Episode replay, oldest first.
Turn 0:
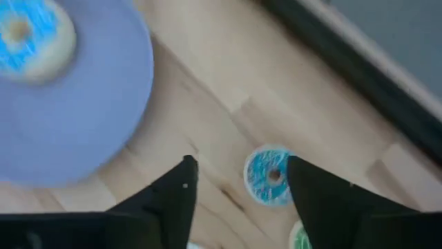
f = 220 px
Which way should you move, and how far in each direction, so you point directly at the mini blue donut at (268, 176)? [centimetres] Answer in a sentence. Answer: Depth aside, aligning with the mini blue donut at (268, 176) needs a move of 2.8 centimetres to the right and 4.3 centimetres down.
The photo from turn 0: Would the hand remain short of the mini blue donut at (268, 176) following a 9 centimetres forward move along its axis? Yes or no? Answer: No
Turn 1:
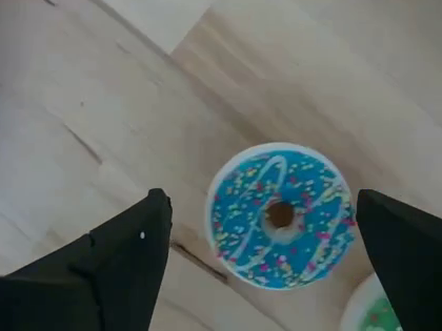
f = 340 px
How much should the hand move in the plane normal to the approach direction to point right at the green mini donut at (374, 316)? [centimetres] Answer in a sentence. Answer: To line the gripper up with the green mini donut at (374, 316), it should move 3.9 centimetres to the right and 3.9 centimetres down.
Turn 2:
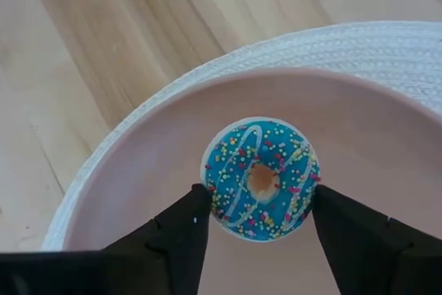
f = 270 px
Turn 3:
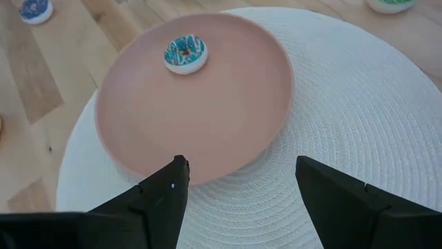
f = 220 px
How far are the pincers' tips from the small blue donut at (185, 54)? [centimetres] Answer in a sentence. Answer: The small blue donut at (185, 54) is located 17.0 centimetres from the end effector's fingertips.
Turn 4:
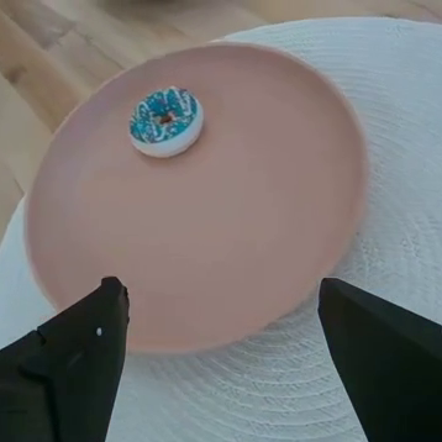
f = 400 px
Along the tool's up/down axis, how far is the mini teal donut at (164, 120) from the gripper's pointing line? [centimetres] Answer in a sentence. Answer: From the hand camera's perspective, the mini teal donut at (164, 120) is offset from the gripper centerline by 3.0 centimetres up.
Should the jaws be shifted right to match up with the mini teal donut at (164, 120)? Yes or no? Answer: No
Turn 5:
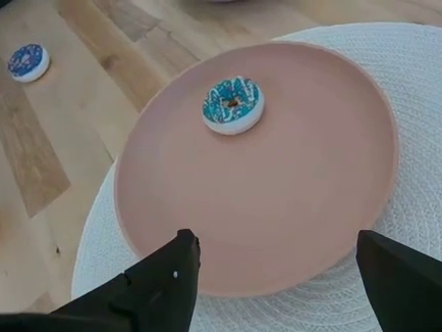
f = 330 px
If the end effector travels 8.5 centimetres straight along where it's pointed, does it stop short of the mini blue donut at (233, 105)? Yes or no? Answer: Yes
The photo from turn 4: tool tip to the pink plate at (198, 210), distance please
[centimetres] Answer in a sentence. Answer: From the end effector fingertips to the pink plate at (198, 210) it is 12.8 centimetres.
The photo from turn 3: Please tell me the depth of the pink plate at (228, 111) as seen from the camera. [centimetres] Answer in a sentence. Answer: The pink plate at (228, 111) has a depth from the camera of 22.2 centimetres.
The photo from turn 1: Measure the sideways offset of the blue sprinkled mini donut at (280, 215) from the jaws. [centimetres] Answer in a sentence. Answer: The lateral offset of the blue sprinkled mini donut at (280, 215) from the gripper fingertips is 0.5 centimetres to the right.
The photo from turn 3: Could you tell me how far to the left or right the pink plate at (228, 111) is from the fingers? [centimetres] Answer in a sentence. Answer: Centering the tool tip on the pink plate at (228, 111) calls for a sideways translation of 0.2 centimetres to the left.
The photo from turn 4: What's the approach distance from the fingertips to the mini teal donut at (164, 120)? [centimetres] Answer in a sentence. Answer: Projected onto the approach axis, the distance from the fingertips to the mini teal donut at (164, 120) comes to 16.1 centimetres.
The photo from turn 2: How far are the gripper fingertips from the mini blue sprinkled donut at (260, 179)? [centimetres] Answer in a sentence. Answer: Distance from the claw tips to the mini blue sprinkled donut at (260, 179) is estimated at 1.2 centimetres.
